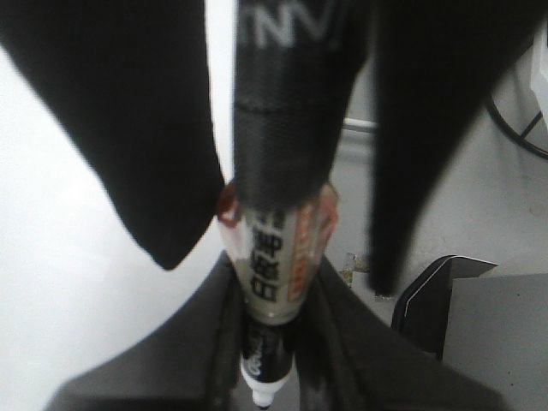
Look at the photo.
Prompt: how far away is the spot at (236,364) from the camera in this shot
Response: 3.5 in

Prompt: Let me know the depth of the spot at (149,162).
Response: 3.0 in

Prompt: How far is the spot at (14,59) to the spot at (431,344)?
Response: 35.5 in

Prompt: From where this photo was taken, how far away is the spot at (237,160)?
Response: 3.0 in

